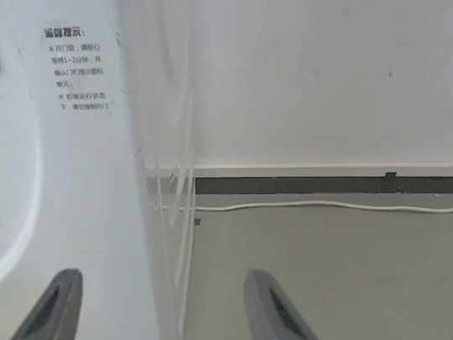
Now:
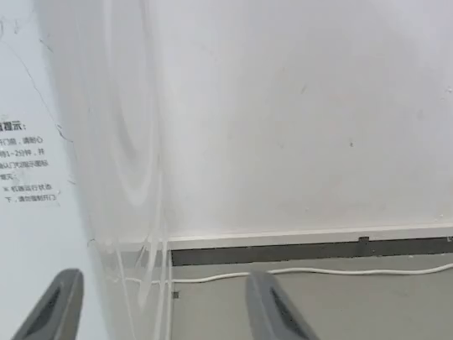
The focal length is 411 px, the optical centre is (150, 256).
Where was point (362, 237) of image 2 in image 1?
[389, 172]
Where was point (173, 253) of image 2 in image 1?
[197, 181]
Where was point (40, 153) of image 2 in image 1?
[97, 60]
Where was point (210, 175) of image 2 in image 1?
[240, 100]
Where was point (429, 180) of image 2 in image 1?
out of view
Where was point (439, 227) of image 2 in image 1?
out of view
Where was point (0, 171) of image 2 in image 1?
[57, 78]
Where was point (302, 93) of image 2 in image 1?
[344, 15]
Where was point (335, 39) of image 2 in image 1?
out of view
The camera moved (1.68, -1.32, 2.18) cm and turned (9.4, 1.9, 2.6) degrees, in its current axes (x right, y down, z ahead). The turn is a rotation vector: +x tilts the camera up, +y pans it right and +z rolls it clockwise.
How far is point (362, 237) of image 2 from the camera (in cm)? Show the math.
Same point in image 1: (389, 172)
Lens distortion: small
With the camera's turn undone = (389, 172) rotated by (-9.4, -1.9, -2.6) degrees = (364, 231)
Shift in y = 231 − 237 = -6 px, too small to triangulate
Estimated depth ≈ 80.2 cm
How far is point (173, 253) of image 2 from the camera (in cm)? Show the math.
Same point in image 1: (197, 181)
Lens distortion: small
With the camera's turn undone = (197, 181) rotated by (-9.4, -1.9, -2.6) degrees = (181, 248)
Shift in x = 181 − 173 = 8 px, too small to triangulate
Estimated depth ≈ 88.1 cm
